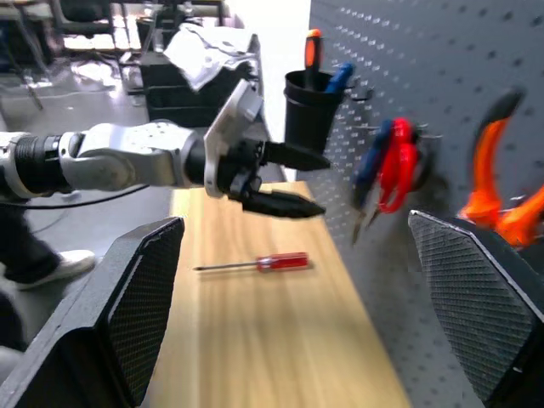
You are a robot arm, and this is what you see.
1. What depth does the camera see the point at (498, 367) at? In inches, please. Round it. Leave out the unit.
3
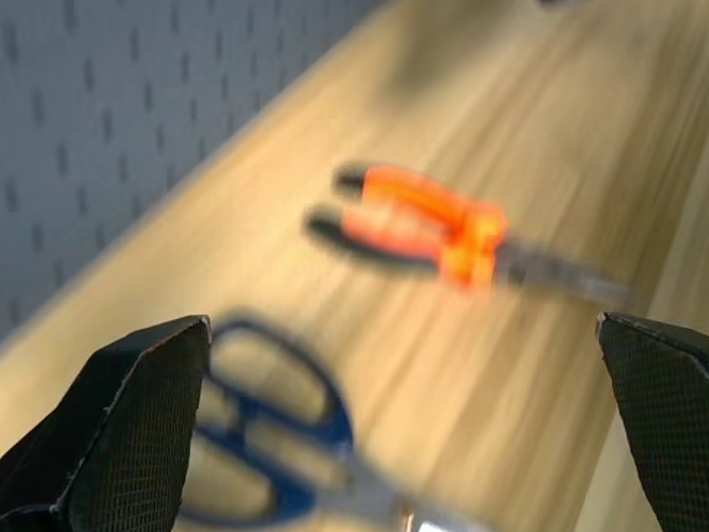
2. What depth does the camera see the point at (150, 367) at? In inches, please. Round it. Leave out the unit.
3
